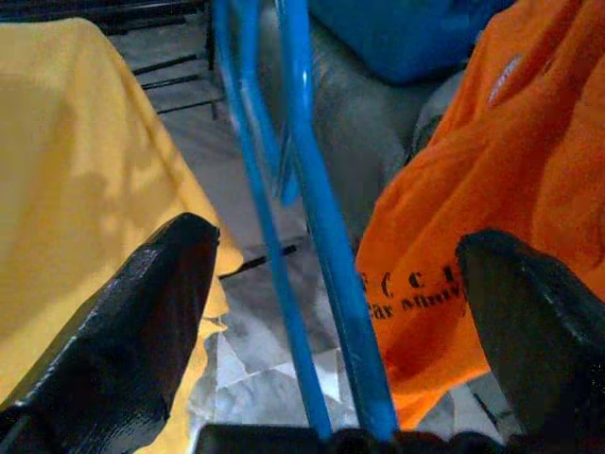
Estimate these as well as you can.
**Kindly provide the distance between the spot at <188, 227> and the spot at <588, 386>. Report lengths in m. Number only.**
0.081

**What distance separates the spot at <206, 266> from the spot at <385, 230>? Report lengths in m. Number only.**
0.245

**Depth estimate for the spot at <206, 266>, please. Report lengths in m. Number only.**
0.094

**What is the direct line distance between the spot at <493, 341> and the spot at <423, 198>? Report lengths in m. Number only.**
0.205

